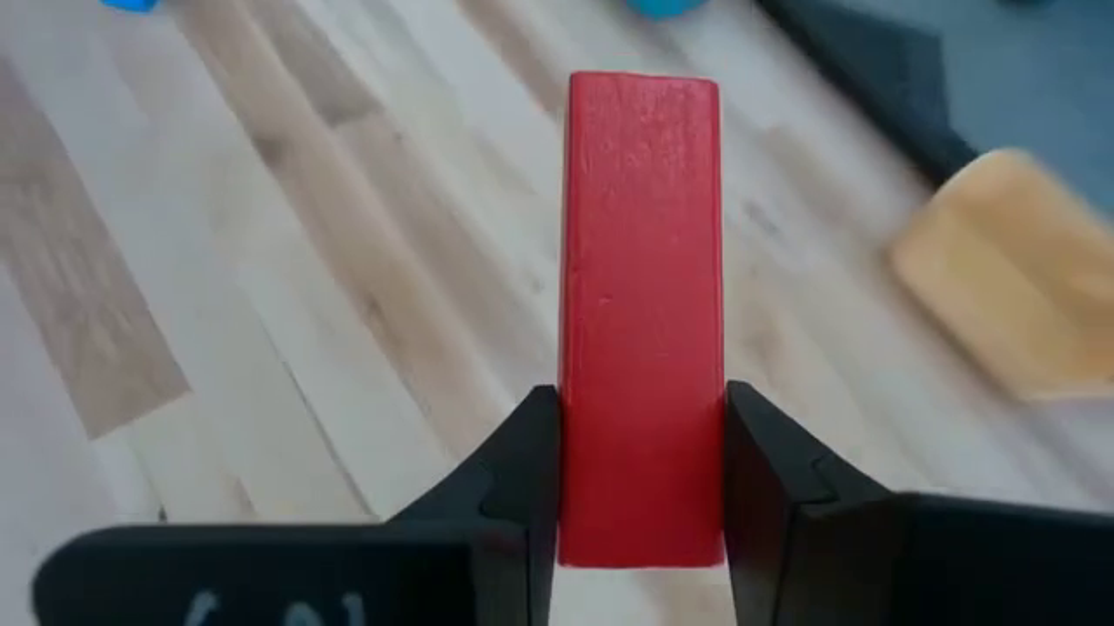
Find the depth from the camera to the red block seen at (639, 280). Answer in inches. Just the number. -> 3.9
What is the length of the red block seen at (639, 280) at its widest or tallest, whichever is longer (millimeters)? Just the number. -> 86
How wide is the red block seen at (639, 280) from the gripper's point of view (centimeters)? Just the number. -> 2.7
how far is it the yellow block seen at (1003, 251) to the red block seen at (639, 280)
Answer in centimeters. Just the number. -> 41.9
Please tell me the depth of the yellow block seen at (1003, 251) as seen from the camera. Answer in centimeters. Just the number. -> 39.2
